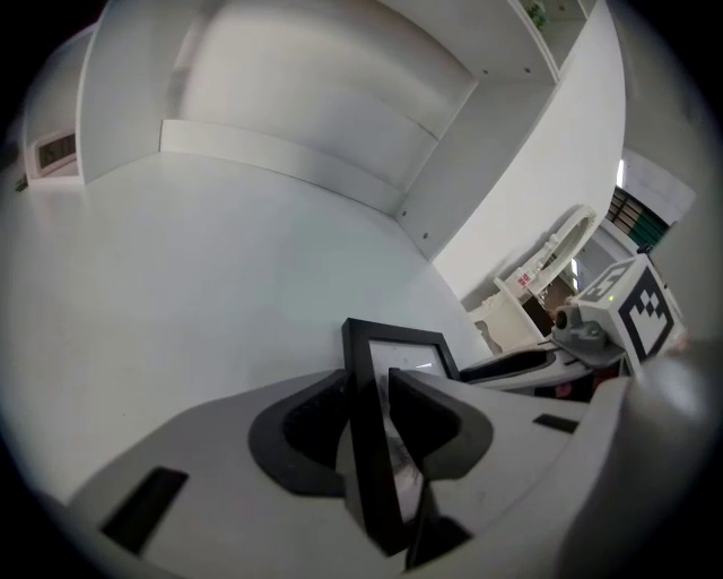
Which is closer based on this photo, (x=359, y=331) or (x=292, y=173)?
(x=359, y=331)

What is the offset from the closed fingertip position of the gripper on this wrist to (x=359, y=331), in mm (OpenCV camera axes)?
(-12, -19, 22)

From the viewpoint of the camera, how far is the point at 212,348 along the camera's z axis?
0.081m

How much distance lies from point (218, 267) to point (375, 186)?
0.441 m

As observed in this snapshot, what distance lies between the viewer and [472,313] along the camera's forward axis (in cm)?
95.8

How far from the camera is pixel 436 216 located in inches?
14.46

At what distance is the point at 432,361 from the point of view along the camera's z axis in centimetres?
13.9

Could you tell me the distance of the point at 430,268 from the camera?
34.7 cm

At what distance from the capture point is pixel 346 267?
204mm

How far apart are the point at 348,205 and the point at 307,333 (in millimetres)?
354

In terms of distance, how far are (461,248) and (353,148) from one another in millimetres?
585

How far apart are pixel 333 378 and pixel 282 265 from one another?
0.119 m

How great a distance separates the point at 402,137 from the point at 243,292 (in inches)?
20.23

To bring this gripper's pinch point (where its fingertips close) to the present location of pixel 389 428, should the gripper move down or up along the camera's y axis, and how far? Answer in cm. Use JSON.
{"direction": "down", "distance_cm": 4.1}

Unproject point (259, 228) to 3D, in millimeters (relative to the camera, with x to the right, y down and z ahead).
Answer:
(-124, -69, 176)

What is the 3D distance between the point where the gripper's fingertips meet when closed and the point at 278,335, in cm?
7.2

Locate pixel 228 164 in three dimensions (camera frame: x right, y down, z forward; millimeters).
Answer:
(-296, -268, 263)

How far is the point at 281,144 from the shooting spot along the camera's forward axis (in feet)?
0.987

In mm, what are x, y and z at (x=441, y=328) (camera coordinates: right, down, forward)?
(98, 53, 208)

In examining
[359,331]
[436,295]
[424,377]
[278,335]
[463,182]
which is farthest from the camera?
[463,182]

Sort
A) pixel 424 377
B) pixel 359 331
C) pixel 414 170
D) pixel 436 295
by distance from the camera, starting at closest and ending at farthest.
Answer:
pixel 424 377
pixel 359 331
pixel 436 295
pixel 414 170

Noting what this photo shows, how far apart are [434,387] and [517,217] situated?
37.68 inches

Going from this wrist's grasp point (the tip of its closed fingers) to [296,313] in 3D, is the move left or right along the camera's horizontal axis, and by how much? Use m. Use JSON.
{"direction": "left", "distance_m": 0.063}

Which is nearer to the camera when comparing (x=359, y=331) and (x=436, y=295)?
(x=359, y=331)

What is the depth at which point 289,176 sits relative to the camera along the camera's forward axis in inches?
13.82

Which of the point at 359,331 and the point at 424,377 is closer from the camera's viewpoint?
the point at 424,377

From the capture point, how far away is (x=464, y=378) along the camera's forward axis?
0.483ft
